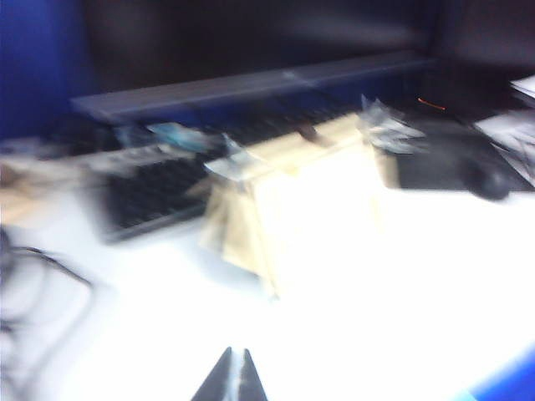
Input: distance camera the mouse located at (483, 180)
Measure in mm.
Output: 583 mm from the camera.
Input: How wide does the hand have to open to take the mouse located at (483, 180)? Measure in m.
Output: Roughly 0.051 m.
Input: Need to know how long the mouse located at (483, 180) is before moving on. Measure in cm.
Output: Estimated 7.8 cm.
